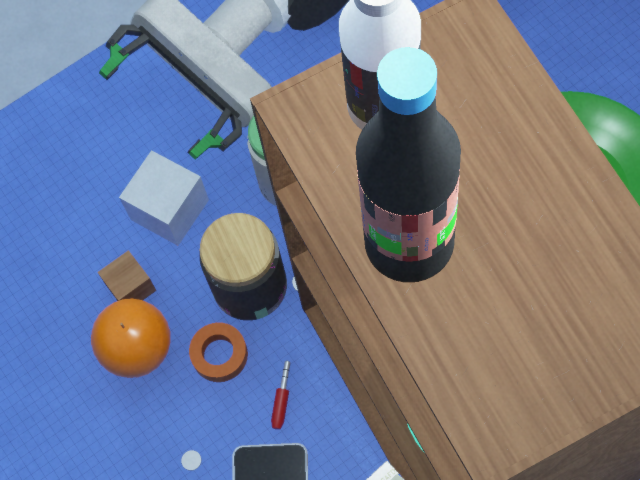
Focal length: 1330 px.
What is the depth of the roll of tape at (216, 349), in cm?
137.6
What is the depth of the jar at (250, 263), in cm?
127.9
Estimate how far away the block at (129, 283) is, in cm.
135.8
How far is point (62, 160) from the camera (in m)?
1.445
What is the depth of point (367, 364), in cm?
117.4
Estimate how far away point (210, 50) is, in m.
1.340
